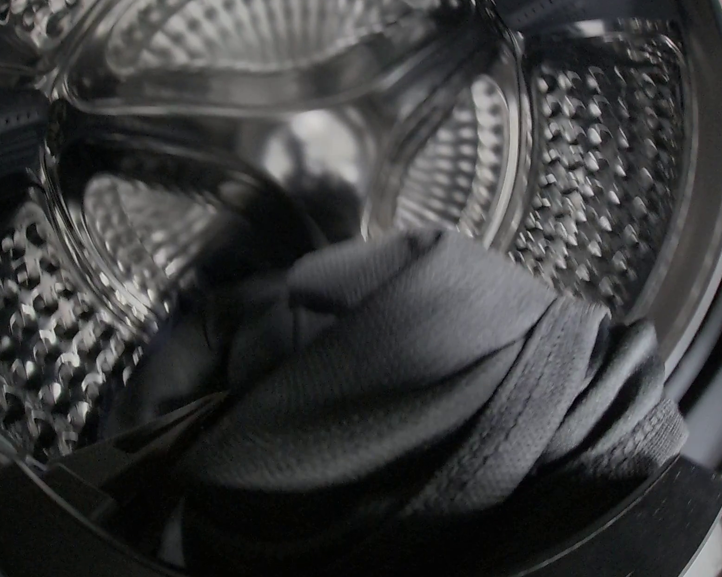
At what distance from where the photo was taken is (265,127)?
0.143 m

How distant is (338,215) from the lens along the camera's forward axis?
0.188 meters

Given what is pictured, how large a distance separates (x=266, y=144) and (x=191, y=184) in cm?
7.1

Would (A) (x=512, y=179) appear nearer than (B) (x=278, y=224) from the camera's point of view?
No

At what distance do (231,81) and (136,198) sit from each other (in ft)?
0.414

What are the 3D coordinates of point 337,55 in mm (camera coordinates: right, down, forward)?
(-13, -165, 125)

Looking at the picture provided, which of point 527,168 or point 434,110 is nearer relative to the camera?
point 434,110

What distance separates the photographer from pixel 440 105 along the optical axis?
0.177 m

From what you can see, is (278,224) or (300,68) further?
(278,224)

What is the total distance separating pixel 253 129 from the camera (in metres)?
0.142

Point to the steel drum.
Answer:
[268,9]

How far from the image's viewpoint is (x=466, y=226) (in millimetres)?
286

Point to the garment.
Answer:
(397,353)

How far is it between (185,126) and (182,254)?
0.369 feet

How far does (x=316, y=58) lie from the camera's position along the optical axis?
0.124 meters

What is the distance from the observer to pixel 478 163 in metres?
0.245

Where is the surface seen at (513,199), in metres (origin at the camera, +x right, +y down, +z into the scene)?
(0.191, -0.108, 0.262)

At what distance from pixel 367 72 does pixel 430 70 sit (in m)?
0.062

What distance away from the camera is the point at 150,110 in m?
0.113
